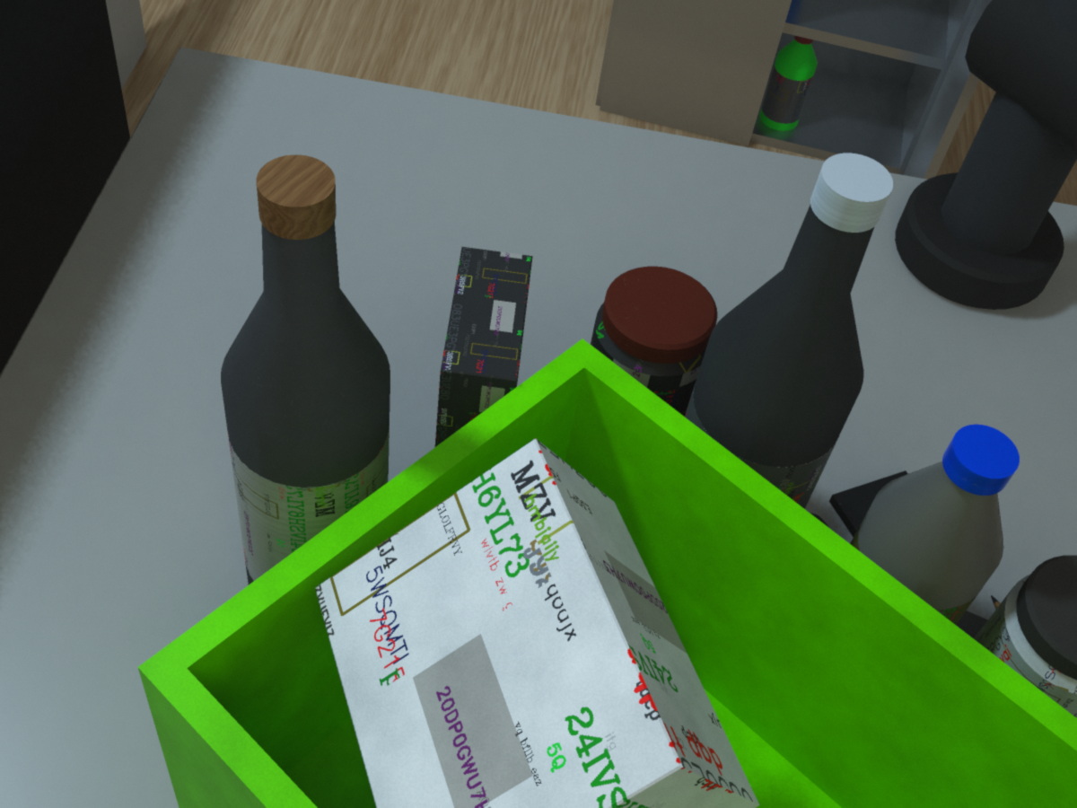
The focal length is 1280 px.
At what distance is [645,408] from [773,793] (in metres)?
0.223

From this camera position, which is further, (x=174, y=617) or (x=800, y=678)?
(x=174, y=617)

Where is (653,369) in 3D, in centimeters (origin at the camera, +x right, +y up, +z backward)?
(6.0, 1.8, -66.9)

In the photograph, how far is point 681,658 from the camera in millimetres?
506

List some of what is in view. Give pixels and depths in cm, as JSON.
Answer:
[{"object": "box", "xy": [522, 657], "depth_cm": 47.1}]

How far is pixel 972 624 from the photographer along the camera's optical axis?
29.62 inches

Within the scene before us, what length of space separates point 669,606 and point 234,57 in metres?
0.593

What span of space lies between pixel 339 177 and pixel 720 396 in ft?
1.434

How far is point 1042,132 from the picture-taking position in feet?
2.714

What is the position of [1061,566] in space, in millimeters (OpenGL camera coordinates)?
(250, -78, -610)

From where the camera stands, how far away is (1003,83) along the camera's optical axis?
822 mm

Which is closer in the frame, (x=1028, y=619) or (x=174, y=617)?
(x=1028, y=619)

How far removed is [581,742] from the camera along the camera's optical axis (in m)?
0.444

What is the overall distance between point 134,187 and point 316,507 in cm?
41.5

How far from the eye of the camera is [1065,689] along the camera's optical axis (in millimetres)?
591

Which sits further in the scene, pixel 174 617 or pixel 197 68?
pixel 197 68

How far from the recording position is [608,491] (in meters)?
0.665

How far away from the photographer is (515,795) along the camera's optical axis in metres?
0.448
